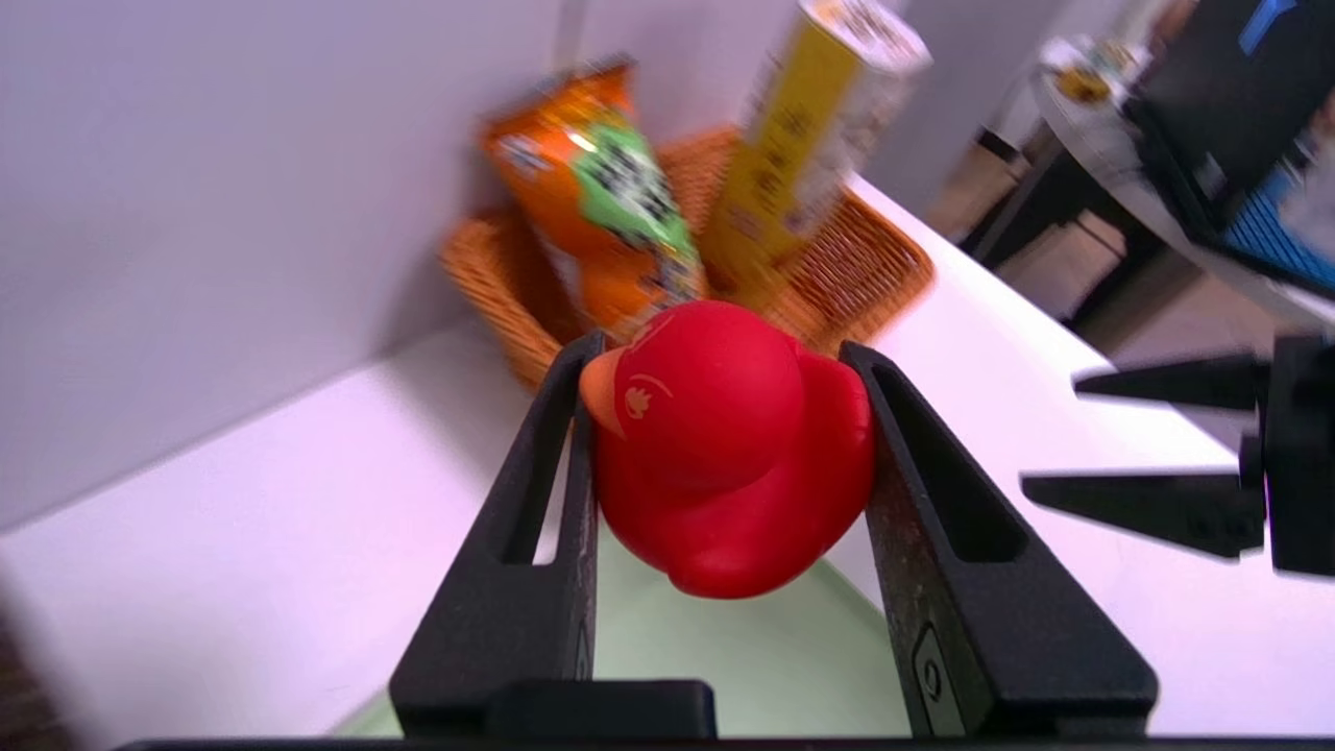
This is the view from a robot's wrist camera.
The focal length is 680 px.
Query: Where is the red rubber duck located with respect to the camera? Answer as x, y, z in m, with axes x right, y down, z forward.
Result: (0.010, 0.005, 0.102)
